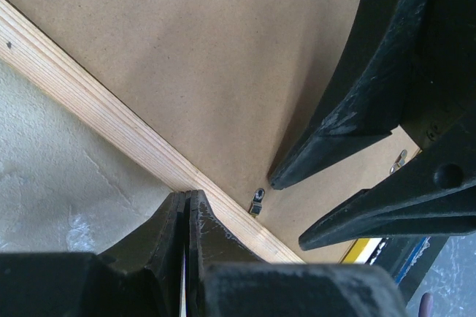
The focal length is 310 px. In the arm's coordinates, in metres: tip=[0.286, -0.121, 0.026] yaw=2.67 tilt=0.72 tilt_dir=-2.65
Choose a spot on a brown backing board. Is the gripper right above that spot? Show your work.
Brown backing board: pixel (211, 42)
Where the gripper would land: (175, 186)
Error right in the picture ≈ 0.019 m
Error up in the picture ≈ 0.070 m
Picture right, in the arm's axes = (cos(yaw), sin(yaw)) = (cos(2.67), sin(2.67)) = (-0.891, 0.454)
Picture up, in the arm's axes = (-sin(yaw), cos(yaw)) = (-0.454, -0.891)
Move = error right × picture right + error up × picture up = 0.019 × (-0.891, 0.454) + 0.070 × (-0.454, -0.891) = (-0.049, -0.054) m
New position = tip + move = (0.286, -0.121) + (-0.049, -0.054) = (0.237, -0.175) m
Distance to move = √((-0.049)² + (-0.054)²) = 0.073 m
Lined up (within 0.02 m)? 0.073 ≥ 0.02, so no
